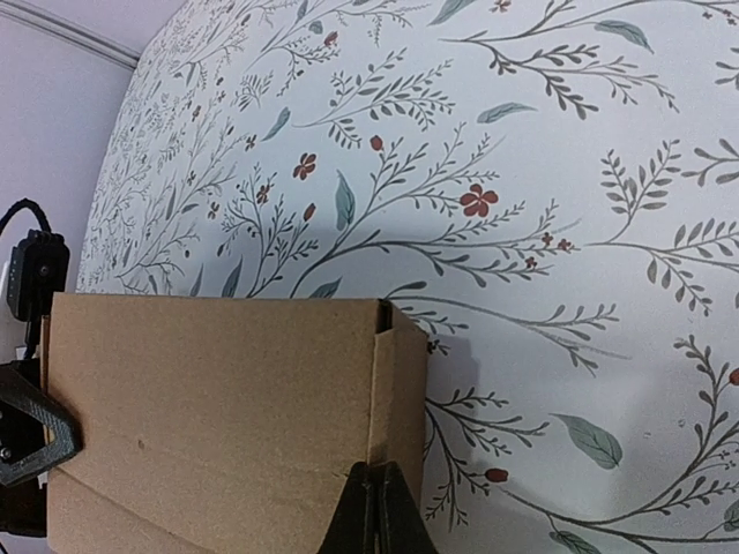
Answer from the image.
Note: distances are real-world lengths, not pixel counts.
The straight-line distance between the spot at (32, 271) and the spot at (291, 46) is 23.0 cm.
The range offset of the spot at (32, 271) beyond the spot at (543, 30) is 3.8 cm.
The camera is separated from the spot at (169, 151) by 35.0 cm.
The distance between the lens and the spot at (361, 304) is 10.8 cm.
A straight line from the spot at (648, 477) to the spot at (169, 151) would be 43.3 cm long.
The camera is separated from the spot at (648, 477) by 9.0 cm.
In this image, the depth of the spot at (469, 224) is roughly 14.5 cm.
The distance from the spot at (469, 224) to the spot at (543, 30) is 9.5 cm.
